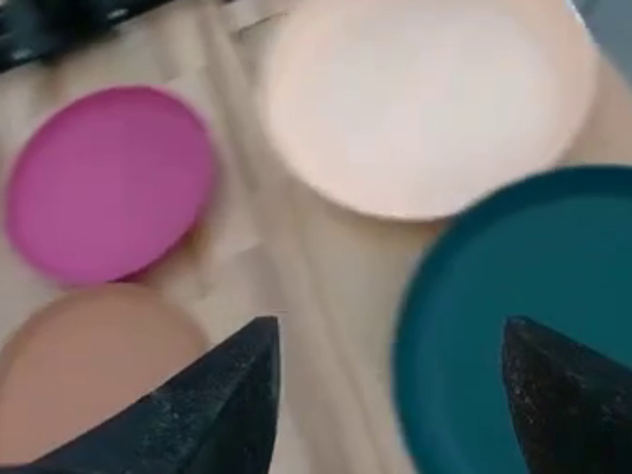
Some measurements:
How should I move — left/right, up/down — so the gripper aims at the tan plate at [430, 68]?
Roughly 44 millimetres right and 19 millimetres up.
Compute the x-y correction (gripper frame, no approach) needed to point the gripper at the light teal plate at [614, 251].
Shift 124 millimetres right and 58 millimetres down.
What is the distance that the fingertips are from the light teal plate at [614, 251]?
Approximately 227 millimetres.
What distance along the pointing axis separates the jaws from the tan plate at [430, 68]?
About 300 millimetres.
